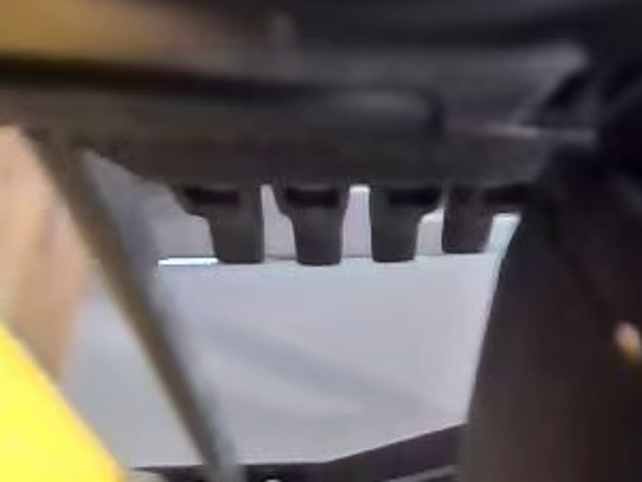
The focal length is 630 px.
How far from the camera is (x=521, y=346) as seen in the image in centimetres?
5.9

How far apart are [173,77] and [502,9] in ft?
0.08

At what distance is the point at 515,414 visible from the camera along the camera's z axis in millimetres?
59

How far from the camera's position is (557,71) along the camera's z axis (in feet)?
0.16

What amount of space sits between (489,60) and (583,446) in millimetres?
31

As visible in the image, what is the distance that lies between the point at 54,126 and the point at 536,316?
0.05m

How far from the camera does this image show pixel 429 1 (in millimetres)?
45

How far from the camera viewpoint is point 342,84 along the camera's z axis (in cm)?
5.1

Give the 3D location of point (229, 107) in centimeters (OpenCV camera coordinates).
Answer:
(-0.7, -1.1, 5.4)

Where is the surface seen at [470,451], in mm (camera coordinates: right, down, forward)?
(18, 25, 72)

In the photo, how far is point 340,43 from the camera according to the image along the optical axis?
4.8cm

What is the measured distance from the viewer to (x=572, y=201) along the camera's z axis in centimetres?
5.6

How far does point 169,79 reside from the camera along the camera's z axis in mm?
52

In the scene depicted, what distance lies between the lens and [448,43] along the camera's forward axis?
4.7cm

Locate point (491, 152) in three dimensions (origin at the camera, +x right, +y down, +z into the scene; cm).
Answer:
(1.6, -0.8, 5.9)

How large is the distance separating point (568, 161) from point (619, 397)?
0.02 meters
